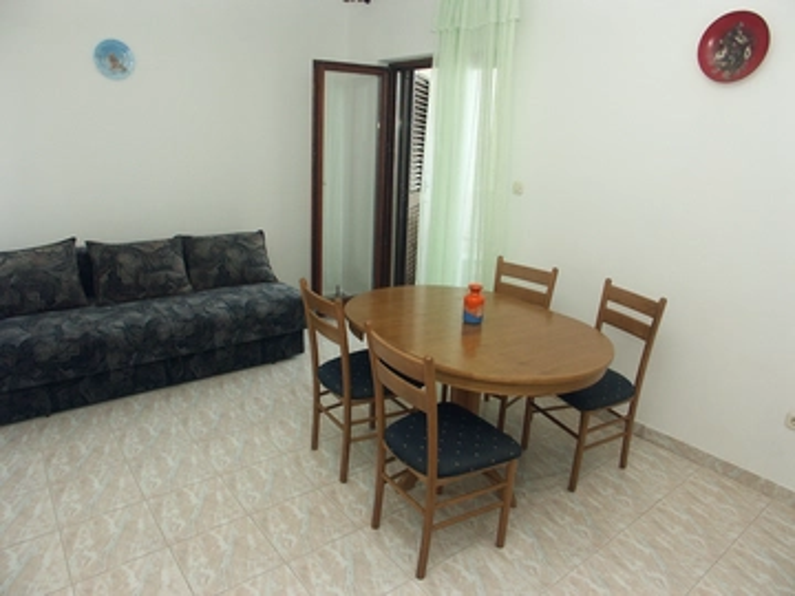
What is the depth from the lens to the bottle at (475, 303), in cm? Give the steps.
Edge pixels: (474, 282), (473, 324)
Real size across the view ≈ 18.8 cm
Size in pixels = √((474 − 473)² + (324 − 282)²) = 42 px
Focal length ≈ 640 px
Distance from the camera = focal length × real size ÷ size in pixels = 640 × 18.8 ÷ 42 = 286.5 cm
